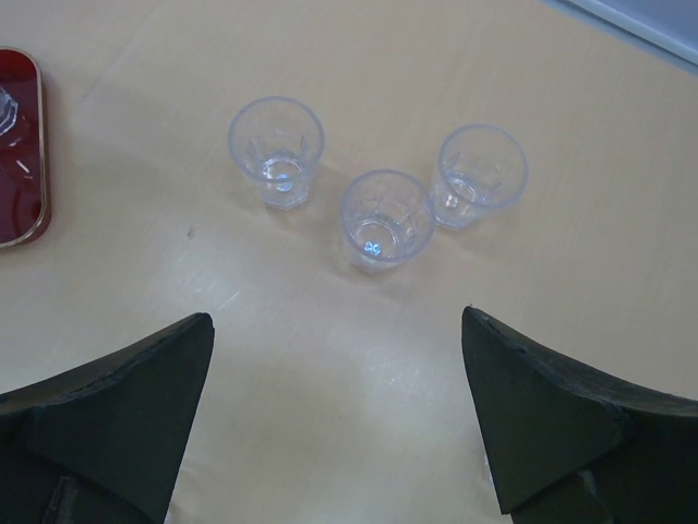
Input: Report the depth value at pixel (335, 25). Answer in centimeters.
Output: 39.4 cm
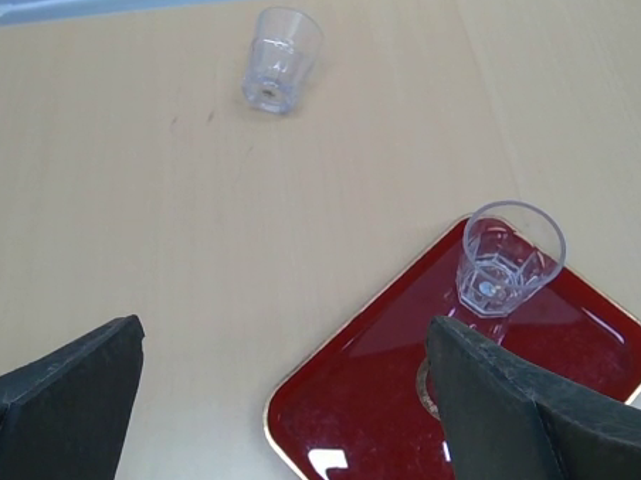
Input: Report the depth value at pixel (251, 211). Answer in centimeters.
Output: 45.2 cm
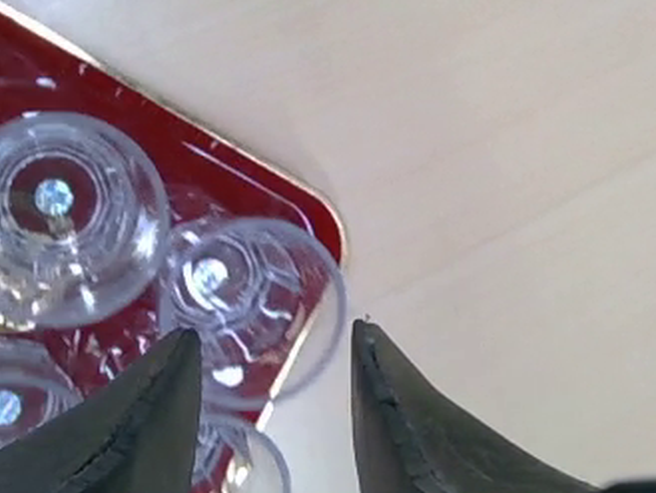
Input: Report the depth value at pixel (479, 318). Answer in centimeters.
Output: 37.4 cm
